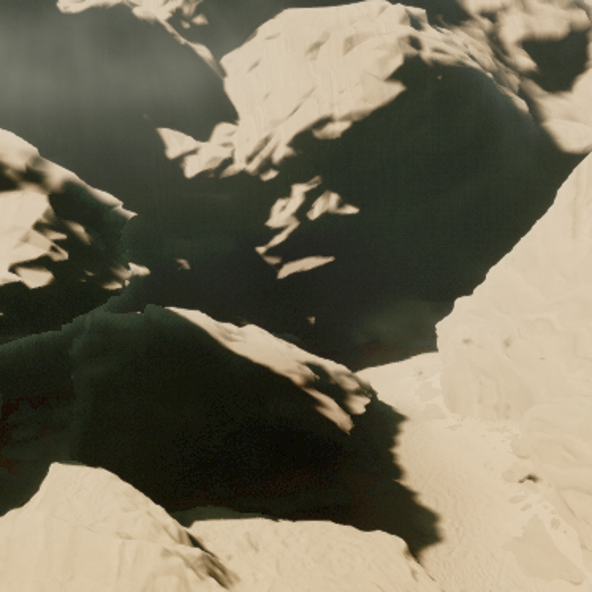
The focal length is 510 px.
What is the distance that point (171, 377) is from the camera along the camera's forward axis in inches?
1159

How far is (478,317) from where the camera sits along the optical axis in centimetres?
4000

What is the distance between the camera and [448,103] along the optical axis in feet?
222

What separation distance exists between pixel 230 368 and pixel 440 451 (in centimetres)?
1489

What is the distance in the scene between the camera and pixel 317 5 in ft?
261

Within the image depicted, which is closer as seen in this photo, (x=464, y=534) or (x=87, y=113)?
(x=464, y=534)

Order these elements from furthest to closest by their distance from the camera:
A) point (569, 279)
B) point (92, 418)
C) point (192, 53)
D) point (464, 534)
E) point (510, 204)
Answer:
point (510, 204), point (192, 53), point (569, 279), point (92, 418), point (464, 534)

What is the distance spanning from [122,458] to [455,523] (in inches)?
708

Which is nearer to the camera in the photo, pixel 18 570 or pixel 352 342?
pixel 18 570

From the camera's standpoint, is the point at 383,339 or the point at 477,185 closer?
the point at 383,339

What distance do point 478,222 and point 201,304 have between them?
129 feet

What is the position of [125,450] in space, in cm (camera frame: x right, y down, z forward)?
(-950, 862, 2631)

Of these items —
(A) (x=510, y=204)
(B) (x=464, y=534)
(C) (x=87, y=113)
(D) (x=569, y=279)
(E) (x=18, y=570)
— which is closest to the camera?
(E) (x=18, y=570)

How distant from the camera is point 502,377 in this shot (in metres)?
35.2

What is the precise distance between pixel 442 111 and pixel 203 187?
30109 millimetres

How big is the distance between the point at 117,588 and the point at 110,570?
1.88 ft

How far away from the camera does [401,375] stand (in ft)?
185

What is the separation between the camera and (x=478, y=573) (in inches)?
862

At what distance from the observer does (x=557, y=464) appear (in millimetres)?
25108

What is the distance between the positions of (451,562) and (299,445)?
10.0 m

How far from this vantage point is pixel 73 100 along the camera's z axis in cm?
6351

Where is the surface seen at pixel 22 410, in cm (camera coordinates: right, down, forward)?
(-2365, 990, 4034)

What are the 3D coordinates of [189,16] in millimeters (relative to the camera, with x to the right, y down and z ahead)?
(-14366, -35168, 71084)
